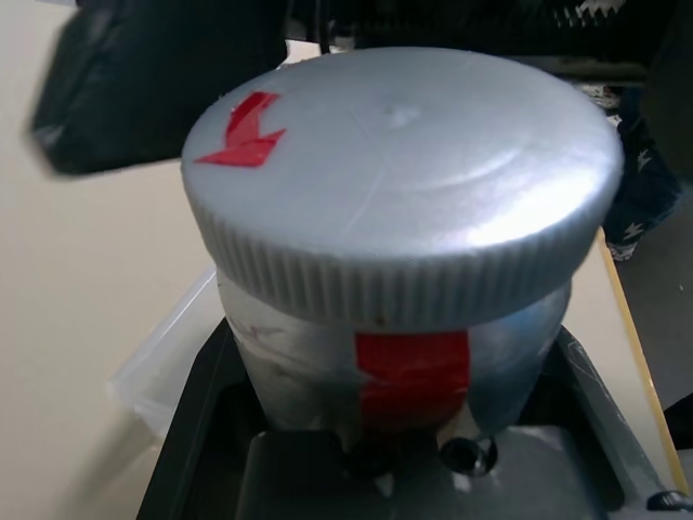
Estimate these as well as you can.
Operator: Calculate the distance from the grey cap seen at [401, 174] to the point at [100, 261].
[A] 0.281 meters
[B] 0.409 meters
[C] 0.596 meters
Robot: A
Operator: Which sits in front relative to the camera, the grey cap seen at [401, 174] or the point at [155, 268]?
[A] the grey cap seen at [401, 174]
[B] the point at [155, 268]
Robot: A
Operator: Which of the point at [105, 186] and the point at [475, 160] is the camera farther from?
[A] the point at [105, 186]
[B] the point at [475, 160]
Robot: A
Operator: What's the range from the camera to the point at [30, 207]?
[A] 0.313 meters
[B] 0.206 meters
Robot: A
Operator: Guess how far the point at [129, 226] is from the lens.
[A] 0.309 meters
[B] 0.091 meters
[C] 0.168 meters
Robot: A
